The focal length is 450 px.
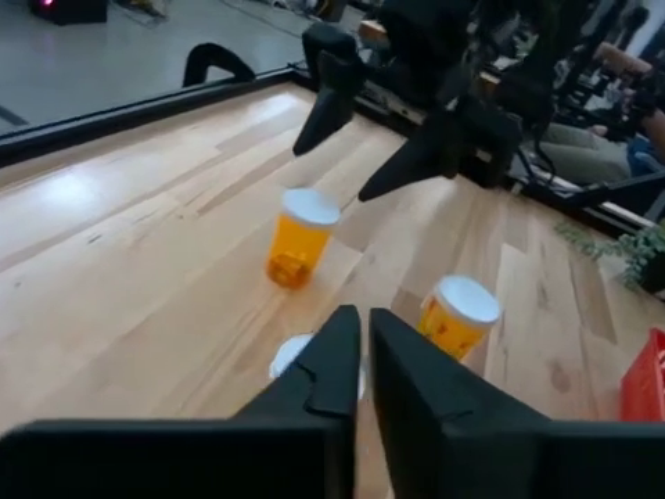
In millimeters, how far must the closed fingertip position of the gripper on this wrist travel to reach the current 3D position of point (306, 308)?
238

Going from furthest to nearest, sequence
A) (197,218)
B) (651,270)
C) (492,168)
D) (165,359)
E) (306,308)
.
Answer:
(651,270)
(197,218)
(306,308)
(492,168)
(165,359)

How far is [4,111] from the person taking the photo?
2163mm

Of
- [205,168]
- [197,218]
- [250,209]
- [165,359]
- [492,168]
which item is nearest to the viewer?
[165,359]

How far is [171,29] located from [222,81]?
394.9 cm

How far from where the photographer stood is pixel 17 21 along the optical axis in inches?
120.84

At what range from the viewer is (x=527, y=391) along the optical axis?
0.35 m

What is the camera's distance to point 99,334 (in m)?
0.27

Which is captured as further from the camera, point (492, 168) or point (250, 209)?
point (250, 209)

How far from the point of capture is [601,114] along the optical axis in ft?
7.08

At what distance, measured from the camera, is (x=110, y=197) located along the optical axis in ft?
1.22

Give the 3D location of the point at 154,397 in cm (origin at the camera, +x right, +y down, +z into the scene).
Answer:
(-9.9, 8.2, 24.7)

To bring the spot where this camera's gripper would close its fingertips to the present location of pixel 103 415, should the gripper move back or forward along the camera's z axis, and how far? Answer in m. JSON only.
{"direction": "forward", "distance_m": 0.120}

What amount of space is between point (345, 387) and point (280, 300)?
28.1cm

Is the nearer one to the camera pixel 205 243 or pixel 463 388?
pixel 463 388

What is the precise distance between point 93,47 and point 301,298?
11.585ft

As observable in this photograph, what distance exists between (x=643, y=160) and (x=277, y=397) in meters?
2.21

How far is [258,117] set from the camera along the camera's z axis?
616 mm

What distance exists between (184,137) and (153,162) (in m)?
0.07

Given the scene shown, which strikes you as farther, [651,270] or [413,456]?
[651,270]

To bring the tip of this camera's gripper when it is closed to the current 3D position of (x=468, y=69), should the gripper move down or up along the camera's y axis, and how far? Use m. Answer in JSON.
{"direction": "up", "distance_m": 0.154}

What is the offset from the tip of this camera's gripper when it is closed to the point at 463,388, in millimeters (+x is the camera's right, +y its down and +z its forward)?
(11, 1, -43)

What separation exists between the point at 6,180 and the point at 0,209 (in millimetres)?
39

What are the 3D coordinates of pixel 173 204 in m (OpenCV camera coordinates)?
(-0.140, -0.040, 0.395)

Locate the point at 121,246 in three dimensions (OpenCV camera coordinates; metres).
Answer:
(-0.158, -0.003, 0.332)

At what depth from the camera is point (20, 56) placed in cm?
267.1

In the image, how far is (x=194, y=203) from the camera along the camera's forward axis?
0.41 metres
